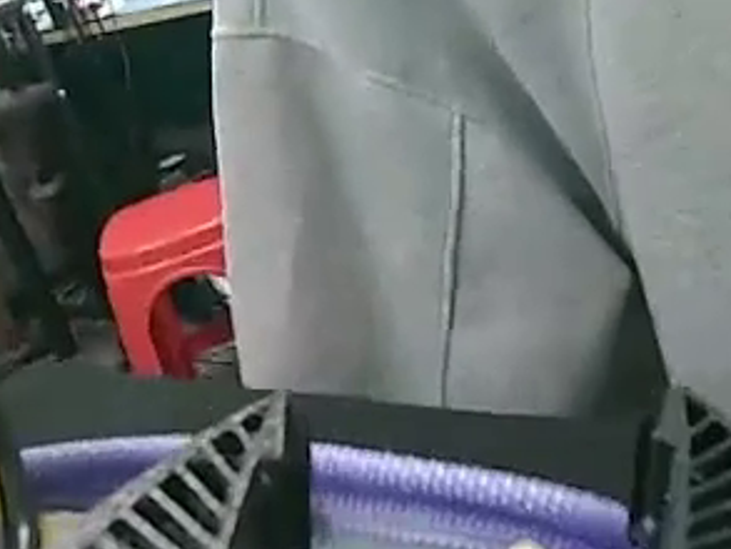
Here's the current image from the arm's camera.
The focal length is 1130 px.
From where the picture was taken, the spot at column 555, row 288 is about 0.534 meters away.
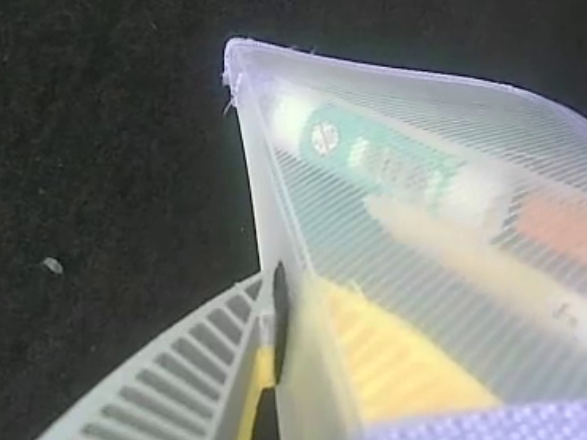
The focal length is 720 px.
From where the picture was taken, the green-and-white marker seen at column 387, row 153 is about 0.215 meters away.
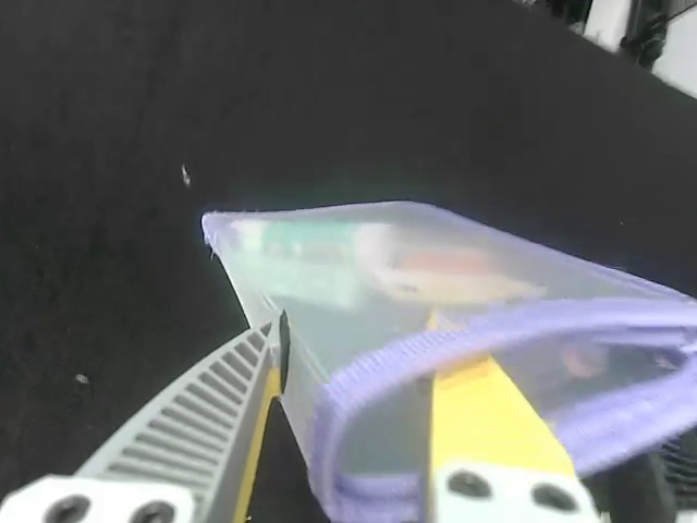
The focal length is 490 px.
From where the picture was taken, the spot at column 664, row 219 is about 0.348 meters away.
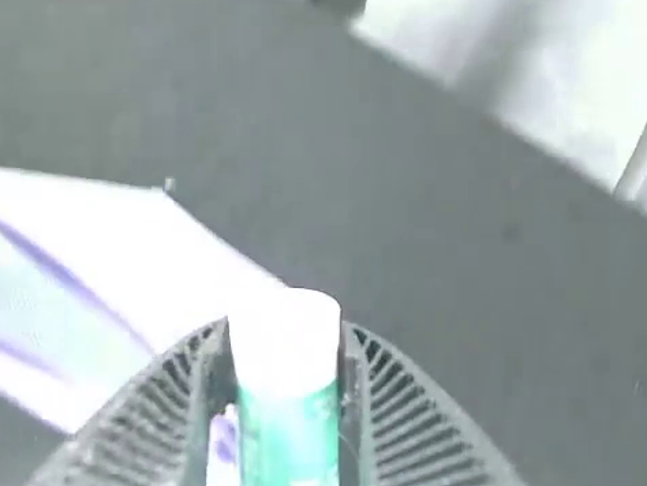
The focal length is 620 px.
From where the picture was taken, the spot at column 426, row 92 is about 0.436 meters away.
